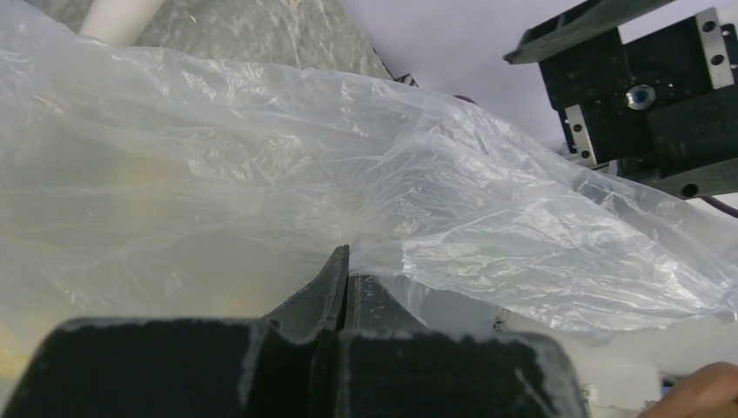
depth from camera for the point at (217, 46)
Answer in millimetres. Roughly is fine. 432
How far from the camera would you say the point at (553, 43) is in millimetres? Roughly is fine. 217
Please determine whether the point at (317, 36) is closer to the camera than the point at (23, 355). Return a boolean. False
